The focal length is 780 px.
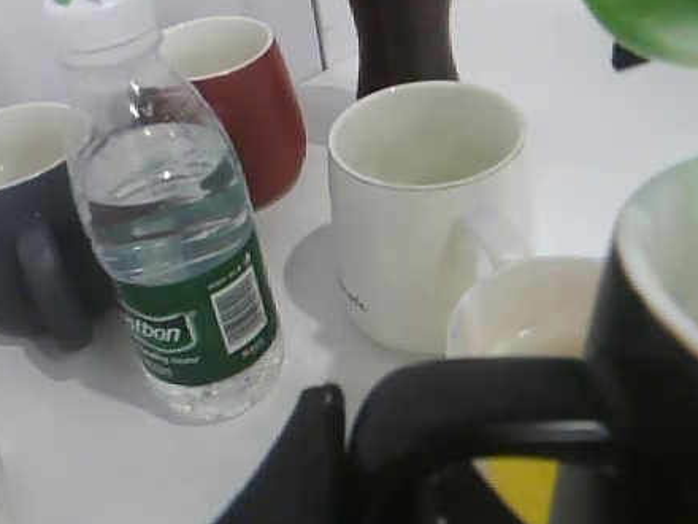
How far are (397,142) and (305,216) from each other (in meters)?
0.091

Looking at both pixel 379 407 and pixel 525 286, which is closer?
pixel 379 407

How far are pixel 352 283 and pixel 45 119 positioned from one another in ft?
0.565

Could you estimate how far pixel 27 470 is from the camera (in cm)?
31.6

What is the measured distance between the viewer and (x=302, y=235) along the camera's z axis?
411 mm

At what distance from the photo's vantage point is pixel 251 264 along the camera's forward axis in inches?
11.57

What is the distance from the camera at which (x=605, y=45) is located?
20.66 inches

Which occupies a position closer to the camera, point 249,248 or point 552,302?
point 552,302

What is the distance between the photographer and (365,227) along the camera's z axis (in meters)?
0.307

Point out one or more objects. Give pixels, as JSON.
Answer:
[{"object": "clear water bottle", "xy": [164, 215]}]

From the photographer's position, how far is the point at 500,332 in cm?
25.6

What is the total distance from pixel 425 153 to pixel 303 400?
0.840 ft

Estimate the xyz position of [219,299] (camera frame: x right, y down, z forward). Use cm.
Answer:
(-4.7, 1.4, 28.5)

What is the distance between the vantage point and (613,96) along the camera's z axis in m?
0.475

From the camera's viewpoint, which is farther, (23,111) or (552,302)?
(23,111)

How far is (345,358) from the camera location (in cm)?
34.0

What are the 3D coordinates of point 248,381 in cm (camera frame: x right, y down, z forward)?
(-4.1, 4.8, 31.6)

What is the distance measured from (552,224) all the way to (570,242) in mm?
15
